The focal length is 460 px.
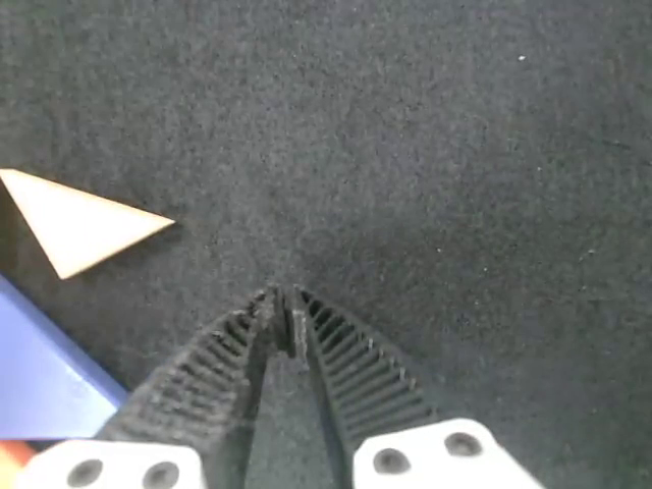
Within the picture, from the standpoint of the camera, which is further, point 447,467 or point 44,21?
point 44,21

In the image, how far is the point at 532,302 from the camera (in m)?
0.138

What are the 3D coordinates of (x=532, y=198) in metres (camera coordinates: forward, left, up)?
(0.136, -0.062, 0.011)

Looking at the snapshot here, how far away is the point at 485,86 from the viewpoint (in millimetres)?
135

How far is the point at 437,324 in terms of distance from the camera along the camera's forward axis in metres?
0.139

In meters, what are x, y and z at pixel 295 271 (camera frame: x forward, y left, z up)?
(0.138, 0.007, -0.010)

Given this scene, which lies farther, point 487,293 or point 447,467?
point 487,293

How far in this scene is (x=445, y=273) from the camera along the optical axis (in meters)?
0.137

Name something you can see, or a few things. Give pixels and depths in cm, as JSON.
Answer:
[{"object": "tan triangle", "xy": [73, 229], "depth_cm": 13.2}]

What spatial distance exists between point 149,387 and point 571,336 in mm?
118

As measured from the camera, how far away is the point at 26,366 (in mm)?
133

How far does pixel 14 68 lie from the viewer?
0.449 ft

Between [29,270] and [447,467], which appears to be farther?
[29,270]

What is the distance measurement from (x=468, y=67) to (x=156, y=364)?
0.417ft

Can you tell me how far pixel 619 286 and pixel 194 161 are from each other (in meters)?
0.131

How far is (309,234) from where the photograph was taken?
0.451ft

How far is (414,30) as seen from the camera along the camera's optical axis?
13.4cm

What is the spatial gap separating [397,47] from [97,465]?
124mm
